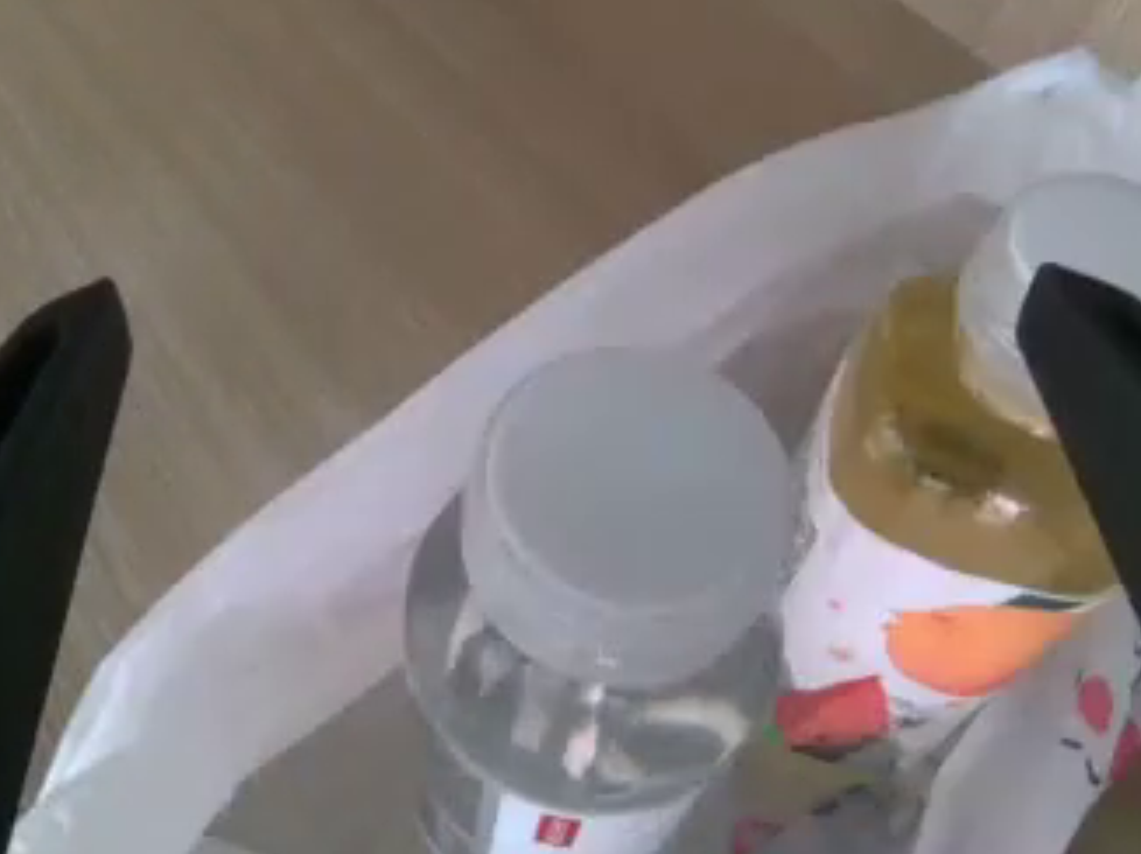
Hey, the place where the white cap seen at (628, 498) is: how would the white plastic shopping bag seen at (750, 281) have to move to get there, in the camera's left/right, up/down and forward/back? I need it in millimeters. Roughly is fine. 56mm to the left; 39mm down; 172mm back.
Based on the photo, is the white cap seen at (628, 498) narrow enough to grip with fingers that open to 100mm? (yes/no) Yes.
